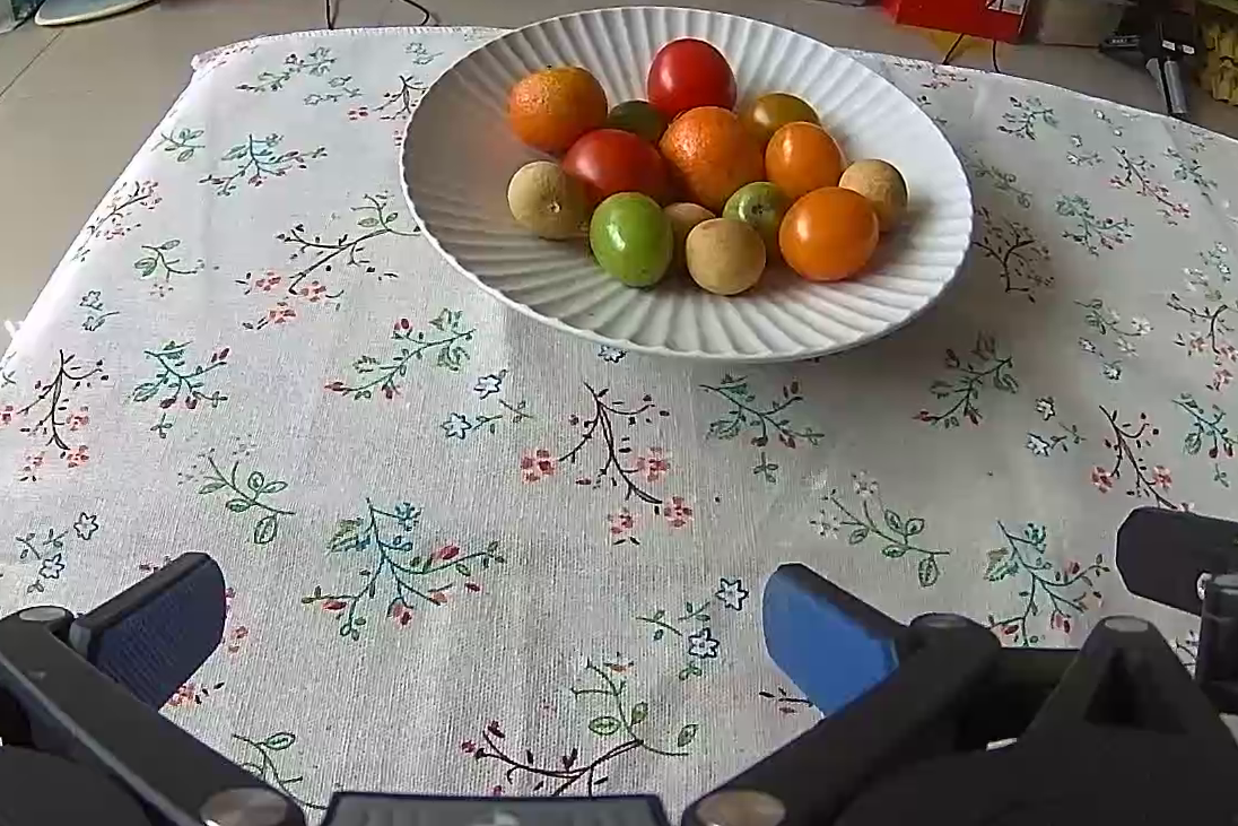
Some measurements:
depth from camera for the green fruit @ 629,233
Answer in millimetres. 263mm
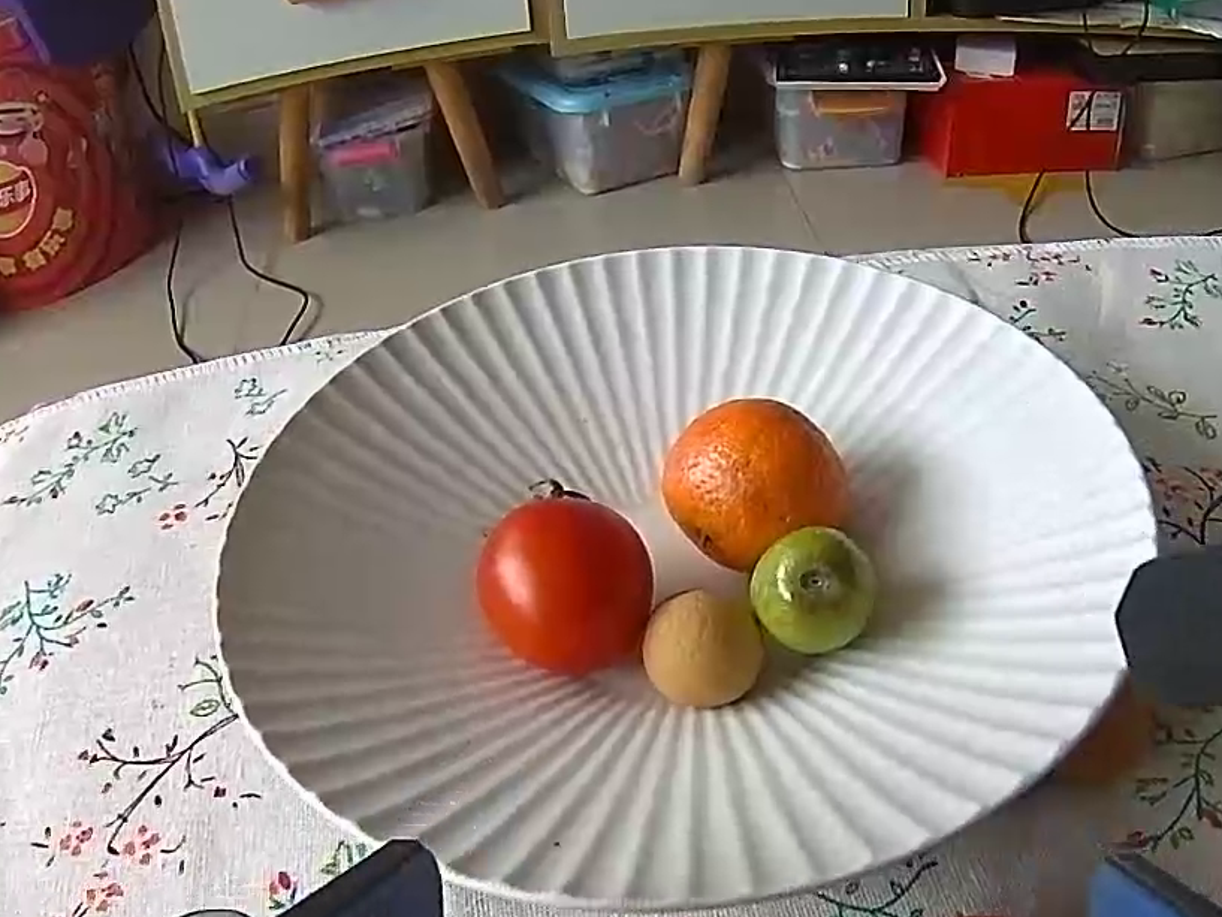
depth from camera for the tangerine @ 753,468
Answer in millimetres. 246mm
